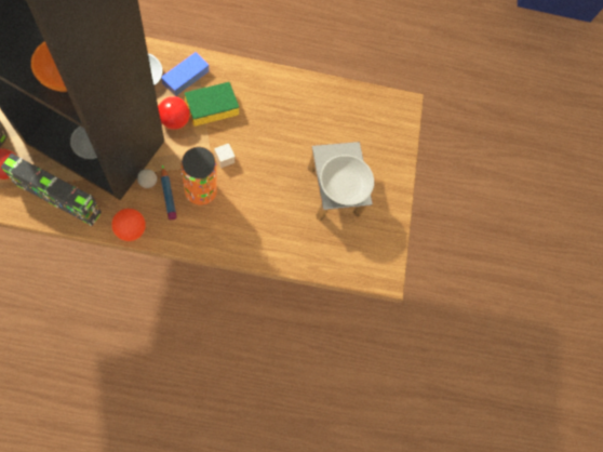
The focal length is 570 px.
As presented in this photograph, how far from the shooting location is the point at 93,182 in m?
1.20

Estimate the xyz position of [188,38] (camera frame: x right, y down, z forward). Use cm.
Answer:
(-45.3, -74.8, 229.4)

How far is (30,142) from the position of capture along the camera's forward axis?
3.962 feet

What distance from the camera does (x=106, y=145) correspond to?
100.7 centimetres

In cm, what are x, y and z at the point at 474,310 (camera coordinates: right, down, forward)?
(62.6, 30.8, 207.1)

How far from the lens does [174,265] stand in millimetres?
1975

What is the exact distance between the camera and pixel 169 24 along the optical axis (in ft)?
7.56

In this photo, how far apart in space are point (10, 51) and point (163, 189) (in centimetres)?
39.0

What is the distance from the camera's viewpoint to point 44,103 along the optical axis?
0.93 metres

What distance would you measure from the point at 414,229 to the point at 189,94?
1.14 metres

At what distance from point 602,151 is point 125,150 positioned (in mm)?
2027

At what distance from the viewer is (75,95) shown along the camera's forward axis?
829 millimetres

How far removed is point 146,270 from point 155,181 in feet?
2.70

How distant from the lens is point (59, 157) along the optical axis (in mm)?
1205
